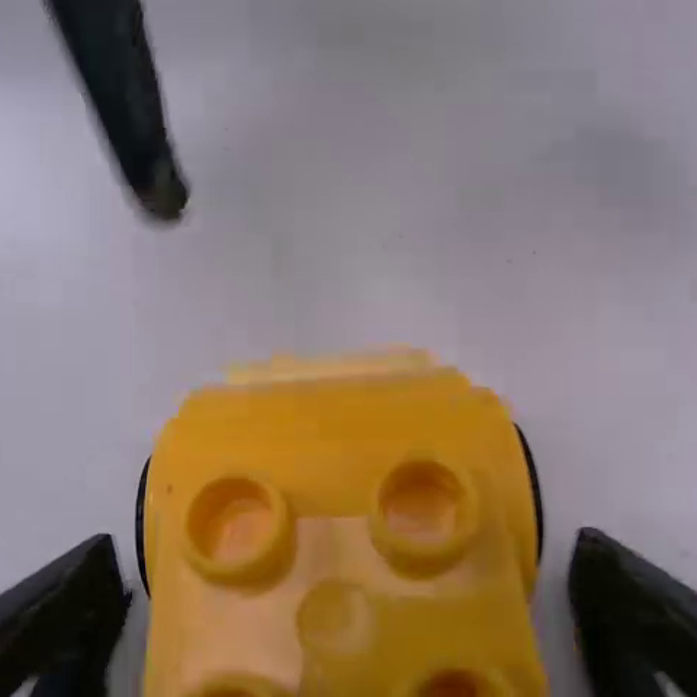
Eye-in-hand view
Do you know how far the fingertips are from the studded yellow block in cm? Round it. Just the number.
3
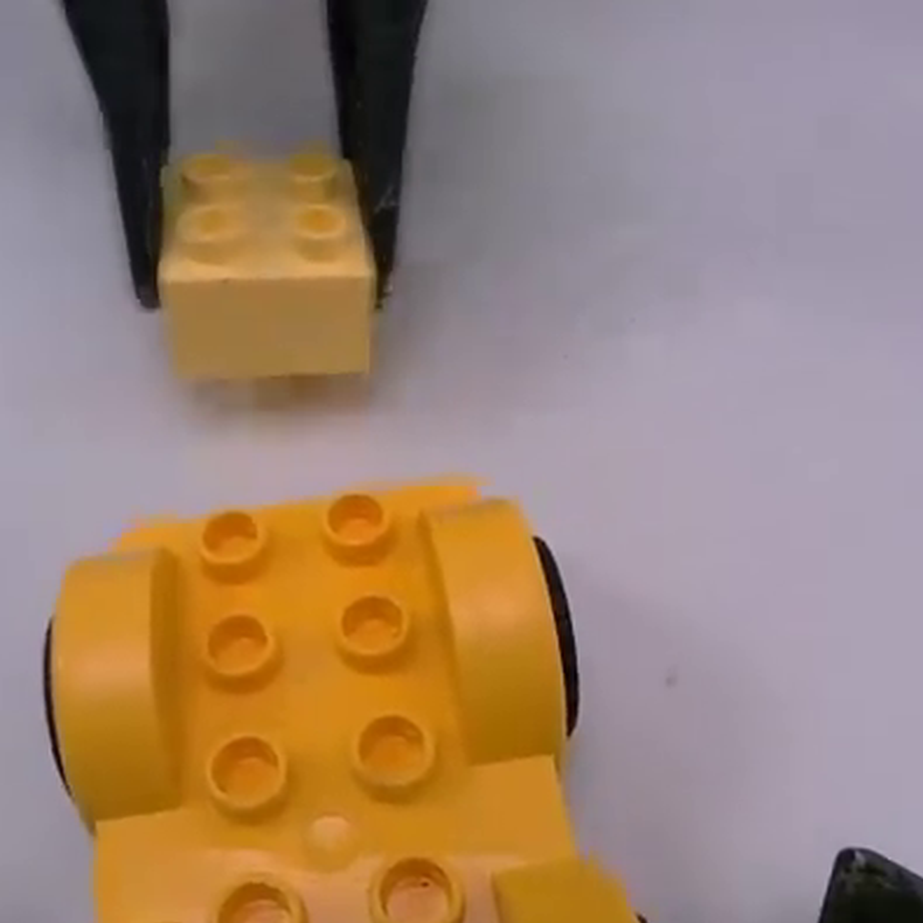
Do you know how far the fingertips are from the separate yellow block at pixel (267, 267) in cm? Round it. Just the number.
9
